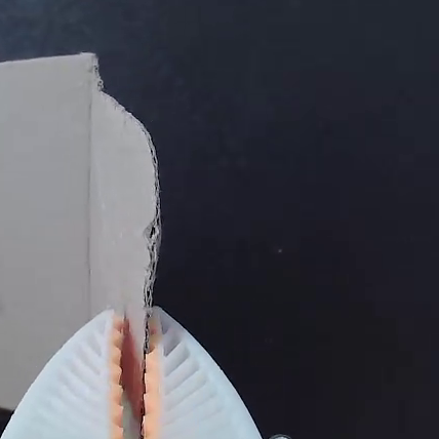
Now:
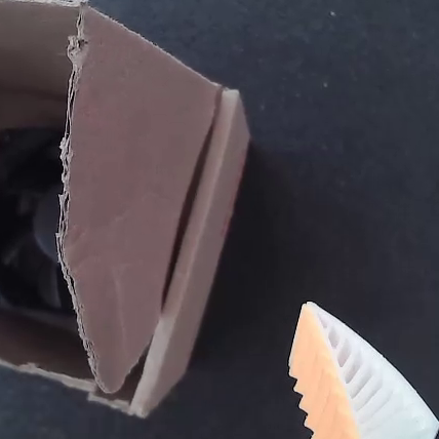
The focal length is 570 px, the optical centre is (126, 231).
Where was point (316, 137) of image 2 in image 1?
[260, 398]
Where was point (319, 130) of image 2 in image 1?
[264, 390]
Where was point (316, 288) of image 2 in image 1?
out of view
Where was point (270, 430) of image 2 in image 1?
out of view
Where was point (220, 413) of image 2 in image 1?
out of view
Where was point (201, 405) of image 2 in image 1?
out of view
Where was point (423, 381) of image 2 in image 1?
out of view
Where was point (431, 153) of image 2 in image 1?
[392, 393]
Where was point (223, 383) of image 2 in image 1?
out of view
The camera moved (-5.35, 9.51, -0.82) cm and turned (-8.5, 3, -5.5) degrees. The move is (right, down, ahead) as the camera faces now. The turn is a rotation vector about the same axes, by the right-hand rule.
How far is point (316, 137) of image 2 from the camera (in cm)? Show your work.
Same point in image 1: (260, 398)
Lens distortion: too large to triangulate
Depth: about 27.5 cm
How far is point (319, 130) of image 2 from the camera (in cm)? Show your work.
Same point in image 1: (264, 390)
Lens distortion: too large to triangulate
Depth: about 27.5 cm
